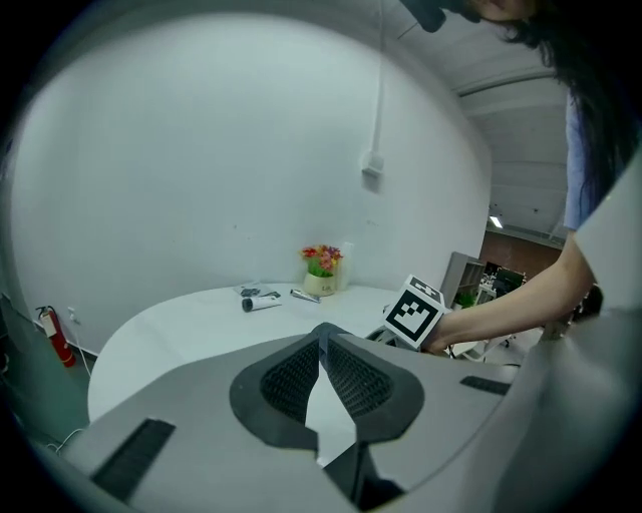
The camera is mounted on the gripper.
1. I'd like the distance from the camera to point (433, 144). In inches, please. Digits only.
27.9
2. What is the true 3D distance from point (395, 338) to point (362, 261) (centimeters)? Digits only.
57.4
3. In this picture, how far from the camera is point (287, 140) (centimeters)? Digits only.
47.9
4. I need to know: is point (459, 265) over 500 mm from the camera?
yes
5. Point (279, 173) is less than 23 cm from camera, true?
no
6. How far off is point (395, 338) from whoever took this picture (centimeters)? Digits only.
18.4
